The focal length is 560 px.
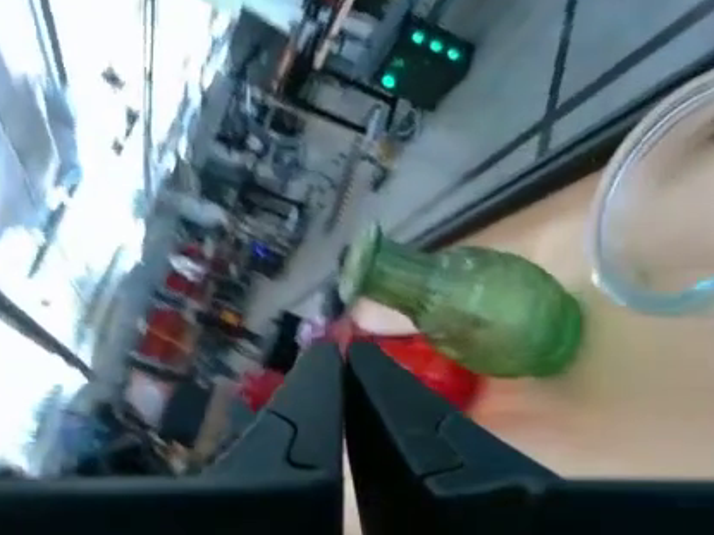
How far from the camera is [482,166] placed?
261.3cm

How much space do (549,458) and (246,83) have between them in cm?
393.0

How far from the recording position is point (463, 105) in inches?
121.43

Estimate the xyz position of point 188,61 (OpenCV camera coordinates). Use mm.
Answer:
(-1201, -1471, 3844)

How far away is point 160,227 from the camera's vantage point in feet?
12.278

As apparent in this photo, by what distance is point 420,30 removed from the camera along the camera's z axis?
3.248m

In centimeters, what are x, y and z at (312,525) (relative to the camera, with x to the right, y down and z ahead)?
(-0.3, 1.6, 3.5)

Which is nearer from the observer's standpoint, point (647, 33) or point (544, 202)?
point (544, 202)

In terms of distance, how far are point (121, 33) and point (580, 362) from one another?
13.124ft

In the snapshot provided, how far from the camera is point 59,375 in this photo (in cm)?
345.2

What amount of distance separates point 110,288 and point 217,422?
2.155 meters

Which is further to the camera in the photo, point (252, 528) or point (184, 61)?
point (184, 61)

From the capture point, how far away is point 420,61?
3366 millimetres

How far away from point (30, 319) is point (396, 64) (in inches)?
111.78

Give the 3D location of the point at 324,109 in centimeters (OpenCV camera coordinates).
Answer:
(-24.8, -116.1, 408.0)

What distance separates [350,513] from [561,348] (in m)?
0.298

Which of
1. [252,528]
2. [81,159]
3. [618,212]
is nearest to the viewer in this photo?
[252,528]

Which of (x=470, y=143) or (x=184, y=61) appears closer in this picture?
(x=470, y=143)

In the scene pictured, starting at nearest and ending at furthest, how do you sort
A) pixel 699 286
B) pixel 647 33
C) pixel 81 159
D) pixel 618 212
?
pixel 699 286
pixel 618 212
pixel 647 33
pixel 81 159

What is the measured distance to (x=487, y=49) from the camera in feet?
10.040

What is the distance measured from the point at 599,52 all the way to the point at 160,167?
2808 mm

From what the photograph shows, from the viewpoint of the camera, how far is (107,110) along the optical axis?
3.616 meters

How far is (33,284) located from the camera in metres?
3.441
